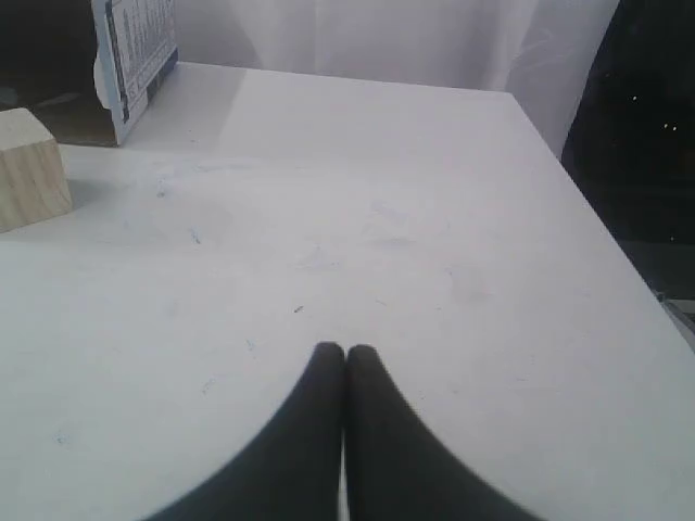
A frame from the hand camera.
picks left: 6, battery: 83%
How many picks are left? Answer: 6 picks
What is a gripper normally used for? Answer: Grasping and holding objects
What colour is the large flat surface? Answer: The large flat surface is white.
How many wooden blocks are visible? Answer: There is one wooden block visible.
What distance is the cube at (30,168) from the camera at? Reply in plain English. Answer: Looking through the camera, the cube at (30,168) is about 36.2 cm away.
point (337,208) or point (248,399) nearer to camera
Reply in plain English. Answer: From the camera's viewpoint, the closer of point (337,208) and point (248,399) is point (248,399).
